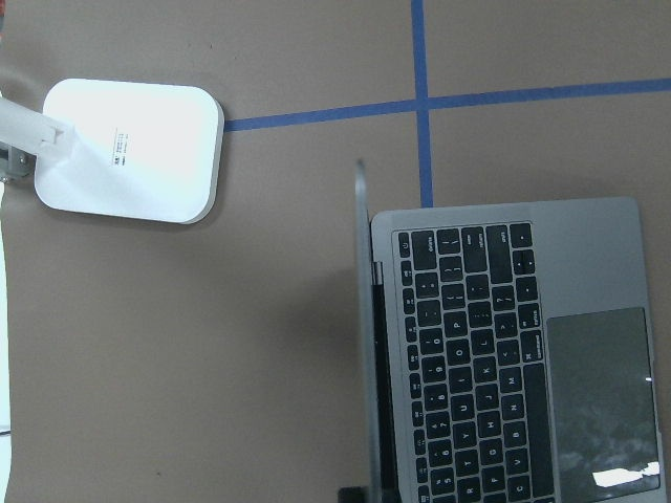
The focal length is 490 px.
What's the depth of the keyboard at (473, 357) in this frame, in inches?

14.9 in

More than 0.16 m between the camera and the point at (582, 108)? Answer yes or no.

yes

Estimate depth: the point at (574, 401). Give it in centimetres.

37.1 cm

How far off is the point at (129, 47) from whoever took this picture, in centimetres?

45.2 cm

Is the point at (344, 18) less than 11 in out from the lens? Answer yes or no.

no

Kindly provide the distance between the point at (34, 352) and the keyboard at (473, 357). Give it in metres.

0.399 m

